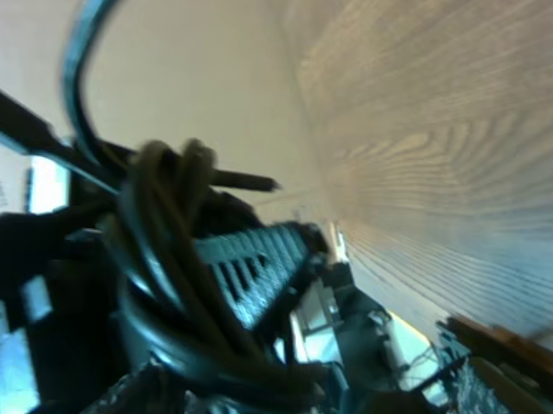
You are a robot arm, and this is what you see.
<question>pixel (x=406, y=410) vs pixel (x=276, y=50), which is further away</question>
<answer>pixel (x=276, y=50)</answer>
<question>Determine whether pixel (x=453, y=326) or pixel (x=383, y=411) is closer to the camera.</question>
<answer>pixel (x=383, y=411)</answer>
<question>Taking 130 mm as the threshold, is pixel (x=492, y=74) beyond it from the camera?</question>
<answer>Yes</answer>
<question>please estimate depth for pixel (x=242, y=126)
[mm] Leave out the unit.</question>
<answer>871</answer>
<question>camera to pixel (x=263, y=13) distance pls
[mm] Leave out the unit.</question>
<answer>879</answer>
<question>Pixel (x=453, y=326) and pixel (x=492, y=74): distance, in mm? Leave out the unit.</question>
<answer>276</answer>
